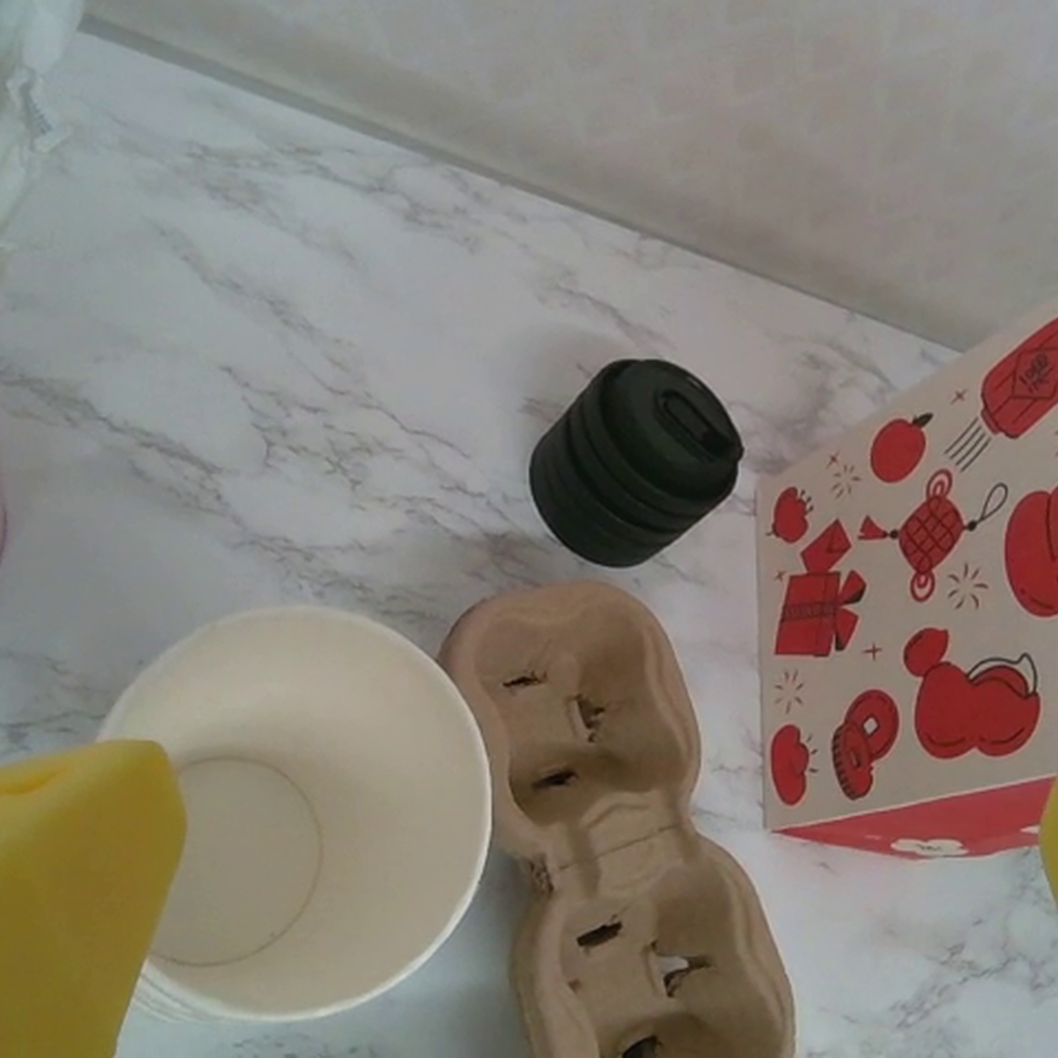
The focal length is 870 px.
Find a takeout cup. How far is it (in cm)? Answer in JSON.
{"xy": [327, 750], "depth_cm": 25.2}
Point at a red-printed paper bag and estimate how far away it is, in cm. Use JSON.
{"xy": [1021, 574], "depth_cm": 35.8}
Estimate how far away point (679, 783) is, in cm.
35.3
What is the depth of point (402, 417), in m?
0.43
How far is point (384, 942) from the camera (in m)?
0.20
